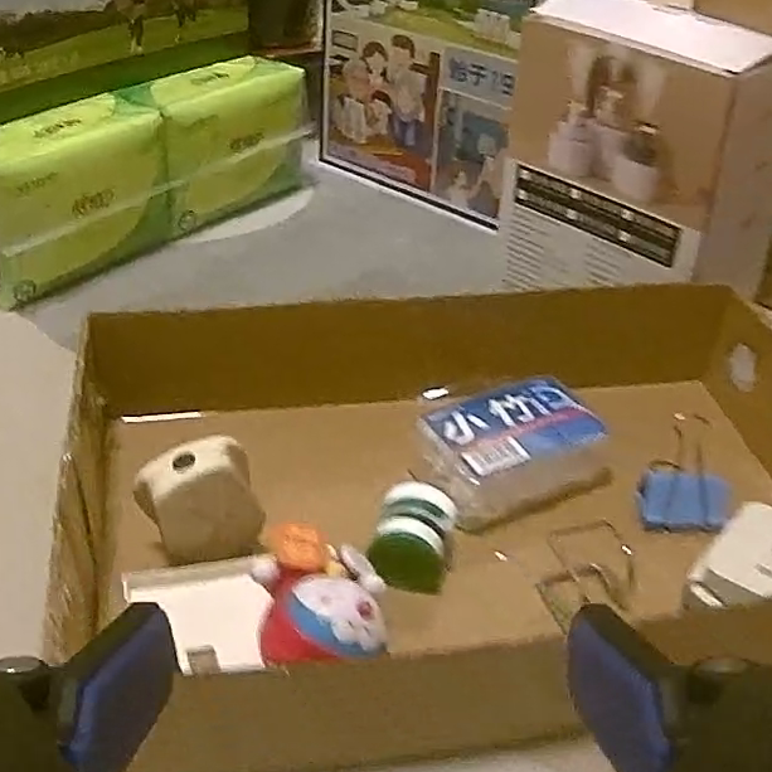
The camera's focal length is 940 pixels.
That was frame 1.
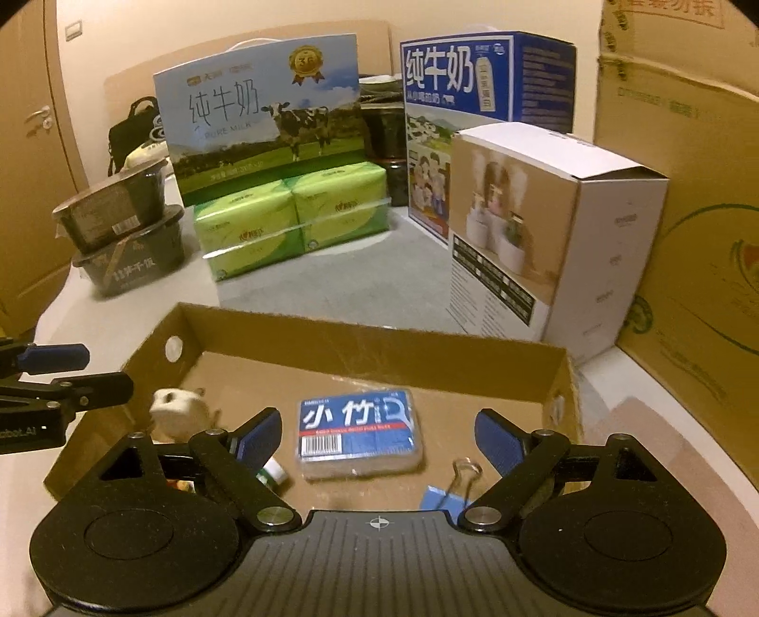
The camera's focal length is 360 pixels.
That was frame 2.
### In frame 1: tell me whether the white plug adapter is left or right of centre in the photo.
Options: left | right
right

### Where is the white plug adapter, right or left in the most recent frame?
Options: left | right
left

